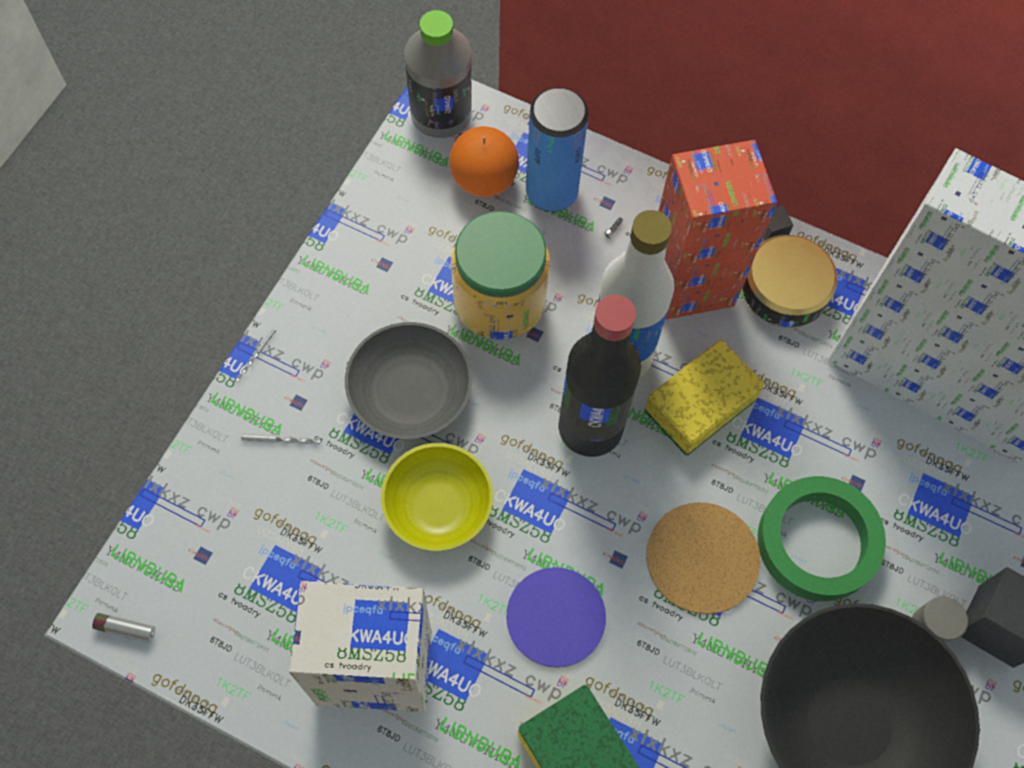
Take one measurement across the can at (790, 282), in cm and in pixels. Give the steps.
Actual size ~ 8.8 cm
Edge pixels: (774, 324), (808, 240)
Size in pixels = sqrt((808 - 774)**2 + (324 - 240)**2) = 91 px
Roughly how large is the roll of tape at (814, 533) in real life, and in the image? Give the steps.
Actual size ~ 10.5 cm
Edge pixels: (772, 498), (869, 579)
Size in pixels = sqrt((869 - 772)**2 + (579 - 498)**2) = 126 px
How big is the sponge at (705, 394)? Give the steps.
Actual size ~ 9.6 cm
Edge pixels: (662, 430), (744, 363)
Size in pixels = sqrt((744 - 662)**2 + (430 - 363)**2) = 106 px
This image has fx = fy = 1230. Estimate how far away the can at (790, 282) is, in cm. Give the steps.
Depth = focal length * actual size / size in pixels = 1230 * 8.8 / 91 = 118.9 cm
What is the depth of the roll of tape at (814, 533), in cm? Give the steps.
Depth = focal length * actual size / size in pixels = 1230 * 10.5 / 126 = 102.5 cm
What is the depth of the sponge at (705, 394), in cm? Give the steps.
Depth = focal length * actual size / size in pixels = 1230 * 9.6 / 106 = 111.4 cm
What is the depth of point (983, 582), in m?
1.056
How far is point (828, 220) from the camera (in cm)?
152.3
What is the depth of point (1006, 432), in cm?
108.3
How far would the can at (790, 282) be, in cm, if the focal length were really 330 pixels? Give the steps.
Depth = focal length * actual size / size in pixels = 330 * 8.8 / 91 = 31.9 cm
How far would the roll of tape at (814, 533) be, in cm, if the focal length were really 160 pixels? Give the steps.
Depth = focal length * actual size / size in pixels = 160 * 10.5 / 126 = 13.3 cm
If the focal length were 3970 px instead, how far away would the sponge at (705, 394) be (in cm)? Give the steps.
Depth = focal length * actual size / size in pixels = 3970 * 9.6 / 106 = 359.5 cm
